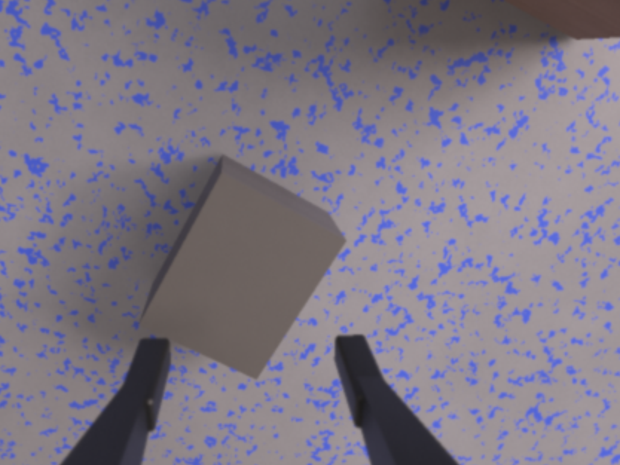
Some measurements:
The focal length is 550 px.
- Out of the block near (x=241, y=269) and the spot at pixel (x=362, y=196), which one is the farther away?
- The spot at pixel (x=362, y=196), I'd say.
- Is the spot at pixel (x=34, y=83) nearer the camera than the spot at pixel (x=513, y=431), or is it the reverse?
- The spot at pixel (x=34, y=83), by the look of it.
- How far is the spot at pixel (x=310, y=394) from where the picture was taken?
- It's about 7.2 in away.
